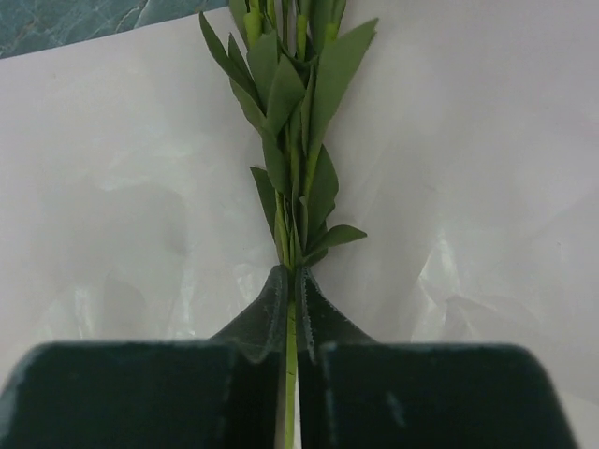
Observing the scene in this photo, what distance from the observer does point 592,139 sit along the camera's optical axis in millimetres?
128

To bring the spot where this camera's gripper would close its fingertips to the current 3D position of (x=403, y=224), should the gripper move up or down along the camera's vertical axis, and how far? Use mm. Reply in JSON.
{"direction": "up", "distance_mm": 21}

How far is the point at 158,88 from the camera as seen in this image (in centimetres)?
15.4

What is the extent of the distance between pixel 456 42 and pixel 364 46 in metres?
0.035

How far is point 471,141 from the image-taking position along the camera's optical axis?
0.445 feet

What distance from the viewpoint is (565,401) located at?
0.442 ft

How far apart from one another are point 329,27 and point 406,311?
11.2cm

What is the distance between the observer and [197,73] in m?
0.151

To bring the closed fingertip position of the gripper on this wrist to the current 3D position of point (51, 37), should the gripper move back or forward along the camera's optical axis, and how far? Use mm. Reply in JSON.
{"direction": "forward", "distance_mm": 21}

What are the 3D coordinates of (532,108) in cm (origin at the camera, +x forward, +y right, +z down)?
(13.1, 8.5, -4.2)

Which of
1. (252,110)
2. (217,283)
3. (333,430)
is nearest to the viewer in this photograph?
(333,430)

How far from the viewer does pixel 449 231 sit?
5.49 inches

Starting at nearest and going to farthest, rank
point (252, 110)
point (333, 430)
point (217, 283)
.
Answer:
1. point (333, 430)
2. point (252, 110)
3. point (217, 283)

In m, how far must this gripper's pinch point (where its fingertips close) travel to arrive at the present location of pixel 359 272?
0.027

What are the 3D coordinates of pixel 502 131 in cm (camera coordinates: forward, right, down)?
(13.3, 7.5, -3.5)

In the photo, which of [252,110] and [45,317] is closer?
[252,110]

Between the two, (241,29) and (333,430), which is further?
(241,29)

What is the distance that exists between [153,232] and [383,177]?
100 mm

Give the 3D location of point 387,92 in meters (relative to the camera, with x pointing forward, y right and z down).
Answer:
(0.140, 0.035, -0.051)

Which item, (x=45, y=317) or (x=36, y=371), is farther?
(x=45, y=317)

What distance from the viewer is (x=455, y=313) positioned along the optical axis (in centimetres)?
14.1

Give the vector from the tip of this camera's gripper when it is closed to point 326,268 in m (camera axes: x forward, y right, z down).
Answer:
(0.001, 0.013, -0.003)

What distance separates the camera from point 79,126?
15.7cm

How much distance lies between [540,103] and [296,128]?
0.089m

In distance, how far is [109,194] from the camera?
0.158 metres

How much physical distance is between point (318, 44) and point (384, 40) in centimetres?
2.6

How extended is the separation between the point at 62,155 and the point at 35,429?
15.9cm
